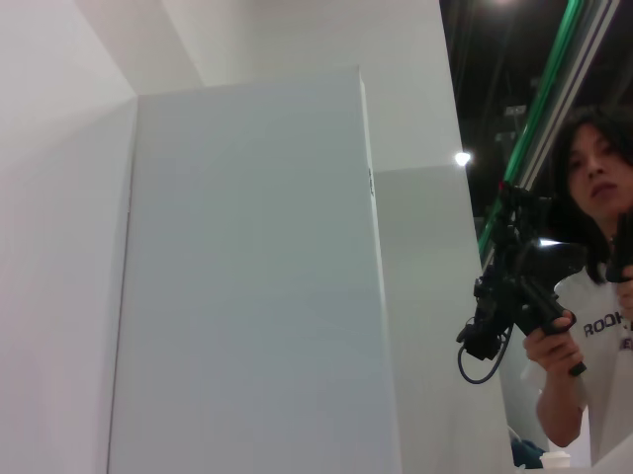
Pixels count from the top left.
[request] What's the camera depth reading for pixel (542, 130)? (Unit: inches)
[reply] Around 165.9 inches.
[request] What's the camera depth reading for pixel (305, 108)? (Unit: inches)
[reply] Around 39.7 inches.
[request] What's the camera depth reading for the person at (593, 296)? (Unit: inches)
[reply] Around 43.8 inches.
